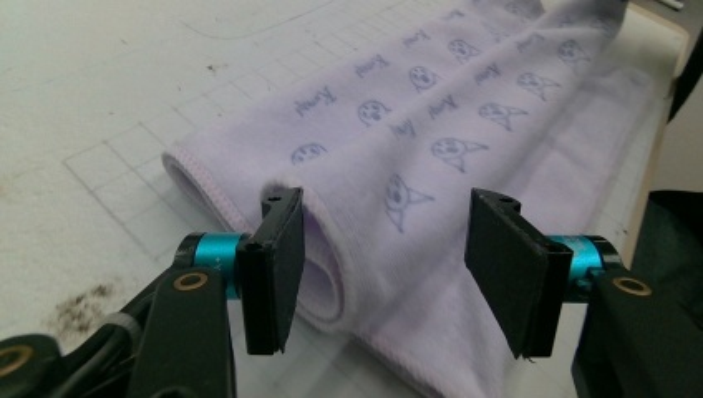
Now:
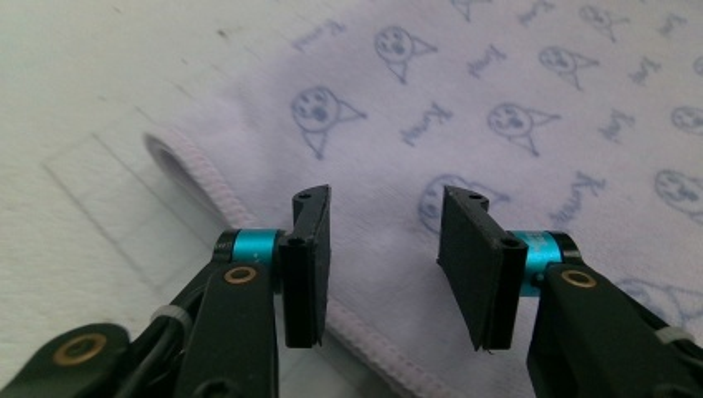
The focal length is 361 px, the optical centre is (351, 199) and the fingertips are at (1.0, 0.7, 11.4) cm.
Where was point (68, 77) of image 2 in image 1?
[83, 93]
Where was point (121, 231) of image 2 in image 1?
[127, 215]
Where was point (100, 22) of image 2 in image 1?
[109, 50]
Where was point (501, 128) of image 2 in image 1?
[440, 153]
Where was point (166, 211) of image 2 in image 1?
[163, 203]
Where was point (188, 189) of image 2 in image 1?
[184, 188]
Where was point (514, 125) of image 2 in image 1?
[451, 151]
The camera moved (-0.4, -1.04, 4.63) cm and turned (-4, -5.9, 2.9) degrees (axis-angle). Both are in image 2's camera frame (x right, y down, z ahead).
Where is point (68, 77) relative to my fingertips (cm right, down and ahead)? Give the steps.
Same point in image 1: (83, 93)
Lens distortion: small
Corrected for the turn = (83, 93) rotated by (4, 5.9, -2.9) degrees = (127, 86)
Parallax in x = 127 - 68 = 59 px
Pixels from centre = 127 - 351 = -224 px
Depth = (focal length * move right - pixels from centre * move ahead) / parallax = (361 * (-0.4) - (-224) * 4.63) / 59 = (-144.4 - (-1037.12)) / 59 = 892.72 / 59 = 15.1 cm
Right of the camera ~ -12.0 cm
Down from the camera ~ -5.2 cm
From the fingertips = (right, down, depth) - fingertips = (-12.0, -5.2, 15.1) - (1.0, 0.7, 11.4) = (-13.0, -5.9, 3.7) cm
If I closed now, would that point be between the fingertips? no
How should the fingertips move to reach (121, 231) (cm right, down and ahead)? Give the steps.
Same point in image 1: (127, 215)
Lens distortion: small
Corrected for the turn = (127, 215) rotated by (4, 5.9, -2.9) degrees = (176, 199)
Parallax in x = 176 - 121 = 55 px
Pixels from centre = 176 - 351 = -175 px
Depth = (focal length * move right - pixels from centre * move ahead) / parallax = (361 * (-0.4) - (-175) * 4.63) / 55 = (-144.4 - (-810.25)) / 55 = 665.85 / 55 = 12.1 cm
Right of the camera = (x - centre x) * depth / focal length = (121 - 351) * 12.1 / 361 = -7.7 cm
Down from the camera = (y - centre y) * depth / focal length = (231 - 199) * 12.1 / 361 = 1.1 cm
From the fingertips = (right, down, depth) - fingertips = (-7.7, 1.1, 12.1) - (1.0, 0.7, 11.4) = (-8.7, 0.4, 0.7) cm
If I closed now, would that point be between the fingertips? no
